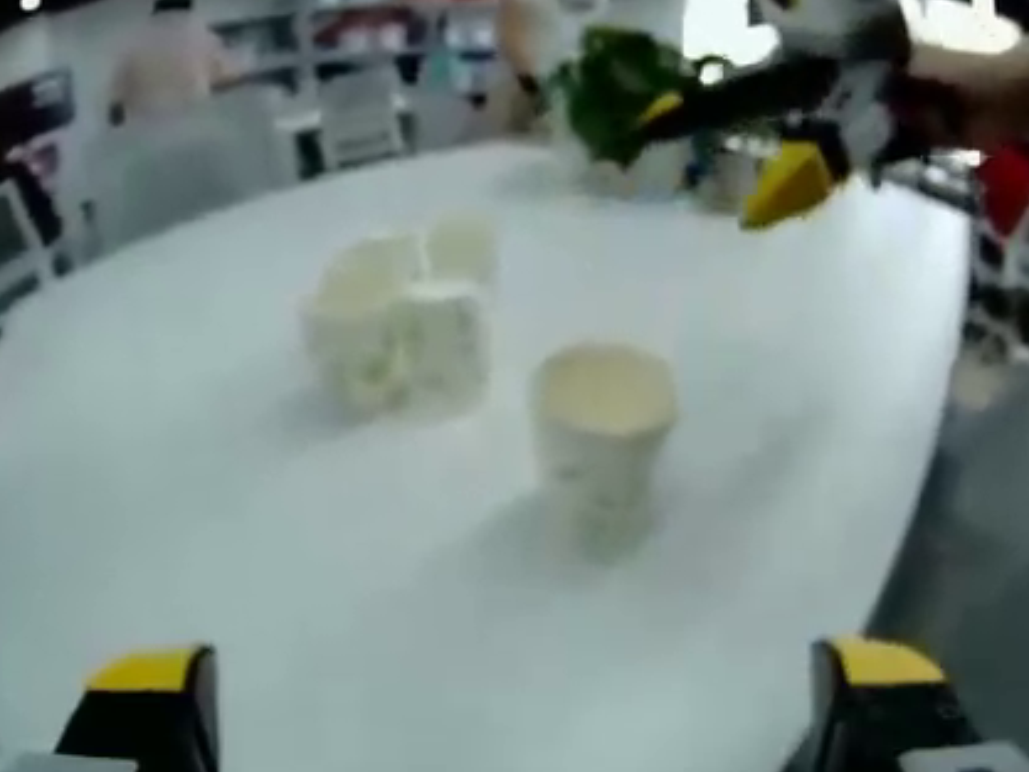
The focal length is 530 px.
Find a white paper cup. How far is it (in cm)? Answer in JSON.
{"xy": [603, 393], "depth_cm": 25.1}
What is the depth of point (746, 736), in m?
0.19
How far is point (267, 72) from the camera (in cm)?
362.4
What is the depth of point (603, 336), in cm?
44.9
